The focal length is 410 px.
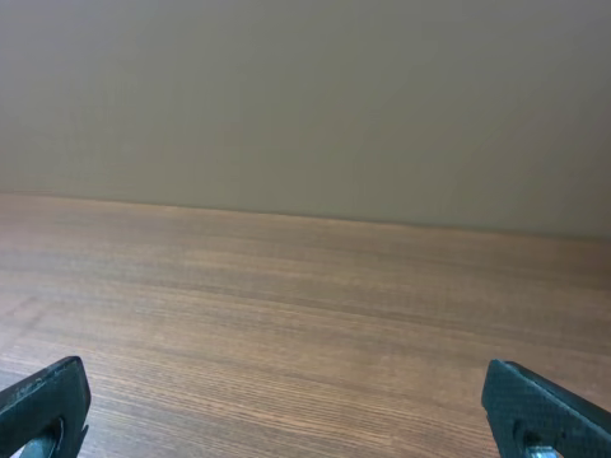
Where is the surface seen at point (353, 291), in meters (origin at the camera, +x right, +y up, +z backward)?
(0.052, -0.069, -0.458)

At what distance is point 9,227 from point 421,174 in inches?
24.79

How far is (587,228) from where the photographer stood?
0.56 metres

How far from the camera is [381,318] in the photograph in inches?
16.36

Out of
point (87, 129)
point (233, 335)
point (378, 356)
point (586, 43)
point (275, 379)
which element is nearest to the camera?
point (275, 379)

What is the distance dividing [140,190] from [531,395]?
2.305 ft

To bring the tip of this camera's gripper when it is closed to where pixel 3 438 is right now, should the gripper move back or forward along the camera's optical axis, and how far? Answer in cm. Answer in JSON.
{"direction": "back", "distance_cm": 2.9}

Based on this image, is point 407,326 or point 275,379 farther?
point 407,326

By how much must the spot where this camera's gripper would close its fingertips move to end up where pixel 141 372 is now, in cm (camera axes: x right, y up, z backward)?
(-13.8, -8.8, -25.6)

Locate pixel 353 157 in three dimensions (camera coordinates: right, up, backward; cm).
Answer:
(6.7, 10.2, -58.7)

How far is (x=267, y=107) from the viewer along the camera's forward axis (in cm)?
58.1

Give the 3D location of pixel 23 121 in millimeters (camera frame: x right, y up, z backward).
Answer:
(-479, 183, -684)

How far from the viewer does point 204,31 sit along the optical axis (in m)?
0.55

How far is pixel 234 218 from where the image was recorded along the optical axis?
0.65 metres

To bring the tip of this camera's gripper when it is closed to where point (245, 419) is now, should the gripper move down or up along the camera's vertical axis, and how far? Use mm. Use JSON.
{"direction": "down", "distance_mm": 108}

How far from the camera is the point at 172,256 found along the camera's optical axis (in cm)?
53.6

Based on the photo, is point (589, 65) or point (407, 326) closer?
point (407, 326)

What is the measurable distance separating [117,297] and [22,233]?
27.2 cm

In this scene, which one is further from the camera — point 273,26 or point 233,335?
point 273,26

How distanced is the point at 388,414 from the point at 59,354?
29.5 cm

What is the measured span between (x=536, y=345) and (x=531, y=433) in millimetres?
347

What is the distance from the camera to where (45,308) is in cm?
43.4

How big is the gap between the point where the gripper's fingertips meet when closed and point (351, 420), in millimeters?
239

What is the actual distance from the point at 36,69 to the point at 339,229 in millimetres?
536

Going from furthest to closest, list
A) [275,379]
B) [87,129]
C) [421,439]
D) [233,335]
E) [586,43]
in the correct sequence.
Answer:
[87,129], [586,43], [233,335], [275,379], [421,439]

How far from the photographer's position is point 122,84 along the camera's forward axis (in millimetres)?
613

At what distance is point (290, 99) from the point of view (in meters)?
0.57
